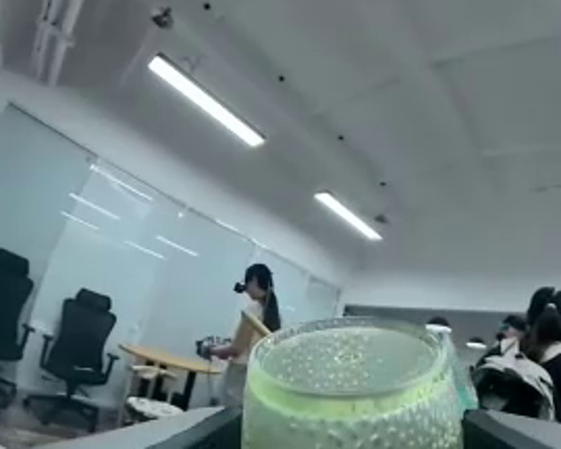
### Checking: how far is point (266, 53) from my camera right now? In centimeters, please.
307.2 cm

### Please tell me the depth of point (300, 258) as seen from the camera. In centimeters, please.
464.6 cm

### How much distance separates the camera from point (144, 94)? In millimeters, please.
3485 mm

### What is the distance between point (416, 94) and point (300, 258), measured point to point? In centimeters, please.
277.4 cm

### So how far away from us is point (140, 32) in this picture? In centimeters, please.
328.2 cm

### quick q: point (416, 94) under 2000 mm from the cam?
Nope

